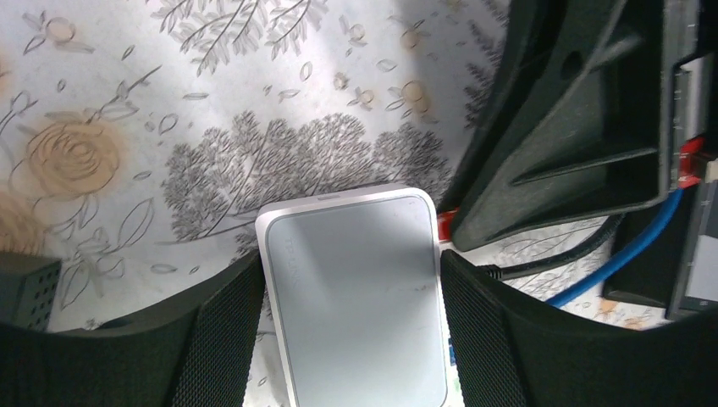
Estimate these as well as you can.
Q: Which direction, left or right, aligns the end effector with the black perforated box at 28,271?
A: My answer: left.
